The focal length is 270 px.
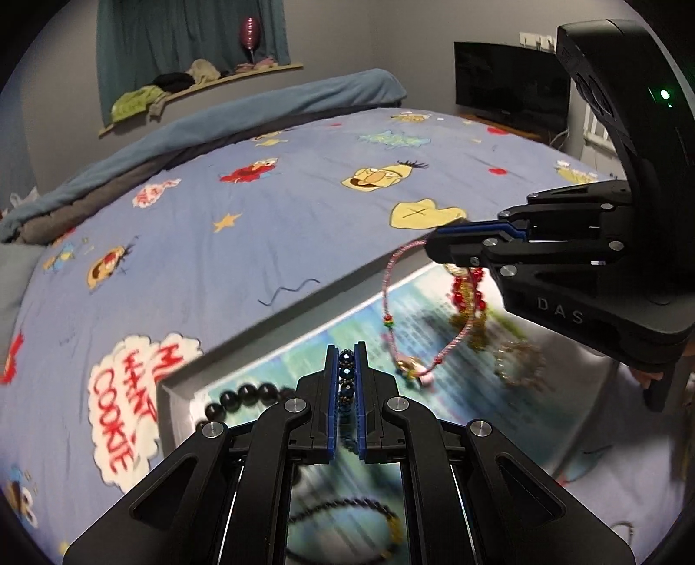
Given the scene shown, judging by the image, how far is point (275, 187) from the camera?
1.377 ft

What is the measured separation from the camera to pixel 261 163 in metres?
0.533

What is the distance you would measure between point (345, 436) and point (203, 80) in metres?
2.282

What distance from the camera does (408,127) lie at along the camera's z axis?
0.644 m

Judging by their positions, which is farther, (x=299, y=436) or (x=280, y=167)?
(x=280, y=167)

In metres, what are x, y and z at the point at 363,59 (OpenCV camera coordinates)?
(0.138, -2.010, 1.728)

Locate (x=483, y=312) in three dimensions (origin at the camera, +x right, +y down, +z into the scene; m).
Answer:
(0.110, 0.020, 0.197)

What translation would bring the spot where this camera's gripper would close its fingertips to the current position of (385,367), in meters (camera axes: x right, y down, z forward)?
(0.026, 0.021, 0.048)

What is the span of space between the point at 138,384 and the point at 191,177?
22.57 inches

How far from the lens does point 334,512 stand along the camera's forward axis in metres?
0.112

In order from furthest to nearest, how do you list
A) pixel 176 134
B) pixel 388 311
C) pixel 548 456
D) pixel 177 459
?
pixel 176 134, pixel 388 311, pixel 548 456, pixel 177 459

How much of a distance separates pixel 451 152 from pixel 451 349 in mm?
453

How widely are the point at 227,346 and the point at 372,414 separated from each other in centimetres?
13.4

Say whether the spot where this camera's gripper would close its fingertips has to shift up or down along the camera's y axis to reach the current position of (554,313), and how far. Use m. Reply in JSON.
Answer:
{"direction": "up", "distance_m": 0.026}

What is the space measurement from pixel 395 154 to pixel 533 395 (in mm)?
474

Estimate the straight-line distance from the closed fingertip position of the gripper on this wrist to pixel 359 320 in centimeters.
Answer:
7.7

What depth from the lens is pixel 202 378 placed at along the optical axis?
6.56 inches

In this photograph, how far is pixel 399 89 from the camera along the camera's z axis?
903mm

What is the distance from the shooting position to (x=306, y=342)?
0.198 metres

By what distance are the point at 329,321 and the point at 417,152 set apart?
16.99 inches

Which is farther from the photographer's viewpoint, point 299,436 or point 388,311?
point 388,311

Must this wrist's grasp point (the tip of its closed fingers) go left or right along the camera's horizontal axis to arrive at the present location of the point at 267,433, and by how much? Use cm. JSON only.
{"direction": "left", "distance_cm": 2.0}

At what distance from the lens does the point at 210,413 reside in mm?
153

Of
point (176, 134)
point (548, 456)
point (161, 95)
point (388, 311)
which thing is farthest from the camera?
point (161, 95)

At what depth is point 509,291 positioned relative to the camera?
0.091 m

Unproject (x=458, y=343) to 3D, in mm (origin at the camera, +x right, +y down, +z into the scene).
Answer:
(81, 42, 183)

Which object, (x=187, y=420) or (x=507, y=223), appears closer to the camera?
(x=507, y=223)
